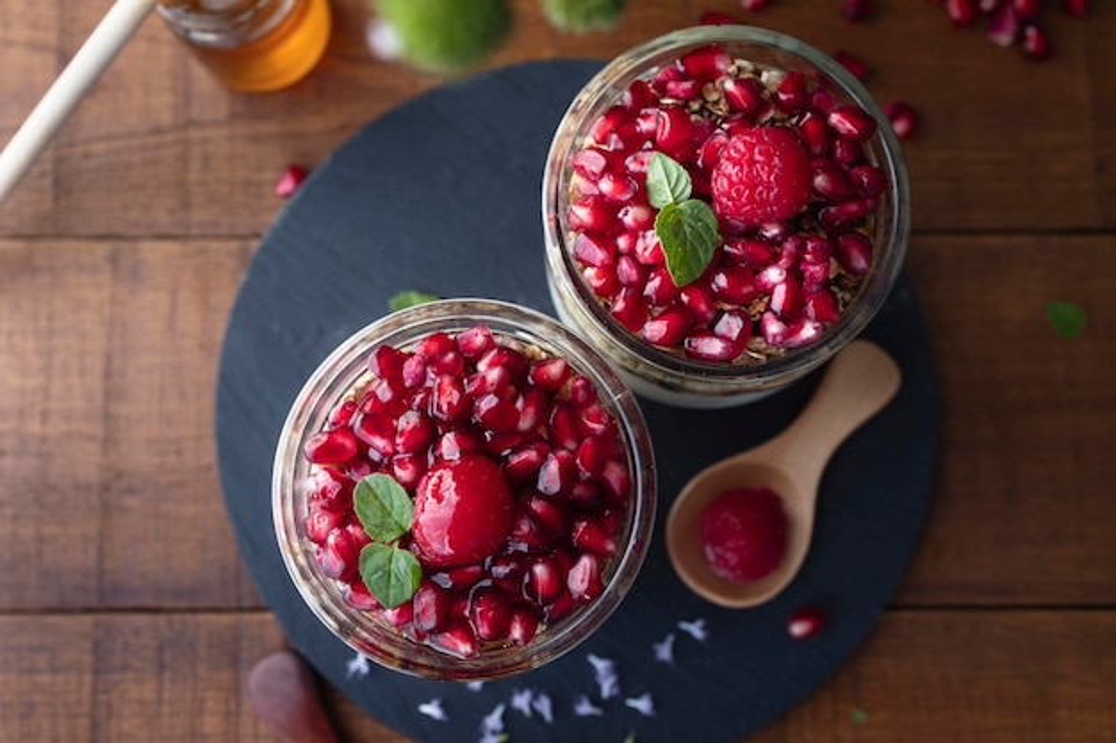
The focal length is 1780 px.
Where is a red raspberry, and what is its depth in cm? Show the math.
Position in the image: (462, 512)
Edge pixels: (435, 565), (487, 458)
Size in the image = √((487 − 435)² + (565 − 458)²) = 119 px
Physical size ≈ 2.5 cm
Distance = focal length × physical size / size in the image = 1780 × 2.5 / 119 = 37.4 cm
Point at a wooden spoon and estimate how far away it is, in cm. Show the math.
Position in the image: (781, 473)
Edge pixels: (689, 583), (881, 351)
Size in the image = √((881 − 689)² + (583 − 351)²) = 301 px
Physical size ≈ 7.8 cm
Distance = focal length × physical size / size in the image = 1780 × 7.8 / 301 = 46.1 cm
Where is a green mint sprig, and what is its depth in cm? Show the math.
Position in the image: (680, 220)
Edge pixels: (660, 152), (696, 278)
Size in the image = √((696 − 660)² + (278 − 152)²) = 131 px
Physical size ≈ 2.9 cm
Distance = focal length × physical size / size in the image = 1780 × 2.9 / 131 = 39.4 cm
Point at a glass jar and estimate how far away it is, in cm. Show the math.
Position in the image: (377, 620)
Edge pixels: (305, 385), (623, 596)
Size in the image = √((623 − 305)² + (596 − 385)²) = 382 px
Physical size ≈ 8.8 cm
Distance = focal length × physical size / size in the image = 1780 × 8.8 / 382 = 41.0 cm
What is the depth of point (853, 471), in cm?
46.7
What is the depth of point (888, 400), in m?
0.46
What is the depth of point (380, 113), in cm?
47.8
